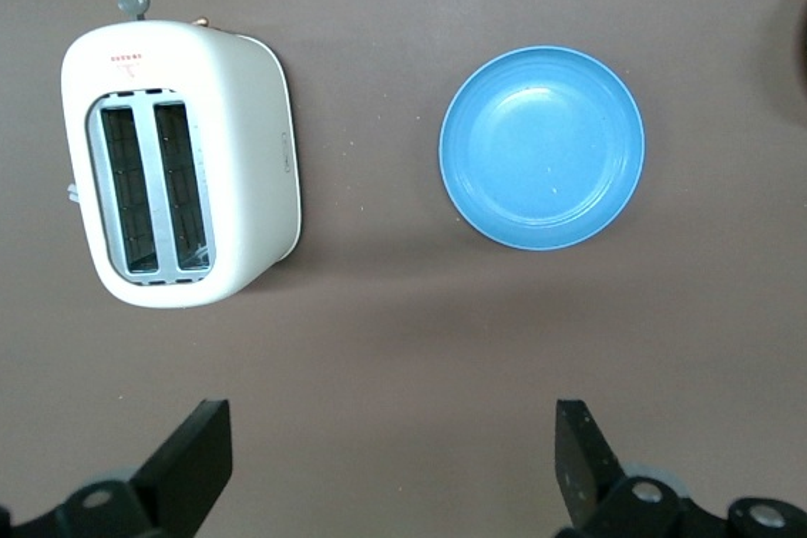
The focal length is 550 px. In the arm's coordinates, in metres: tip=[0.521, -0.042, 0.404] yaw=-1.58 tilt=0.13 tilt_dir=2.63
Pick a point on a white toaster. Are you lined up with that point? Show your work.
White toaster: at (180, 121)
Spot straight below the gripper: (444, 186)
Offset right in the picture ≈ -0.202 m
Offset up in the picture ≈ 0.072 m
Picture right, in the arm's axes = (cos(yaw), sin(yaw)) = (cos(-1.58), sin(-1.58)) = (-0.009, -1.000)
Picture up, in the arm's axes = (-sin(yaw), cos(yaw)) = (1.000, -0.009)
Move = offset right × picture right + offset up × picture up = -0.202 × (-0.009, -1.000) + 0.072 × (1.000, -0.009) = (0.074, 0.201) m
Target = tip + move = (0.521, -0.042) + (0.074, 0.201) = (0.595, 0.159) m
Distance to move = √(0.074² + 0.201²) = 0.214 m
Lined up (within 0.02 m)? 0.214 ≥ 0.02, so no
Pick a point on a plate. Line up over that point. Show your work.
Plate: at (541, 145)
Spot straight below the gripper: (444, 186)
Offset right in the picture ≈ 0.097 m
Offset up in the picture ≈ 0.037 m
Picture right, in the arm's axes = (cos(yaw), sin(yaw)) = (cos(-1.58), sin(-1.58)) = (-0.009, -1.000)
Picture up, in the arm's axes = (-sin(yaw), cos(yaw)) = (1.000, -0.009)
Move = offset right × picture right + offset up × picture up = 0.097 × (-0.009, -1.000) + 0.037 × (1.000, -0.009) = (0.036, -0.097) m
Target = tip + move = (0.521, -0.042) + (0.036, -0.097) = (0.557, -0.139) m
Distance to move = √(0.036² + (-0.097)²) = 0.103 m
Lined up already (within 0.02 m)? 0.103 ≥ 0.02, so no
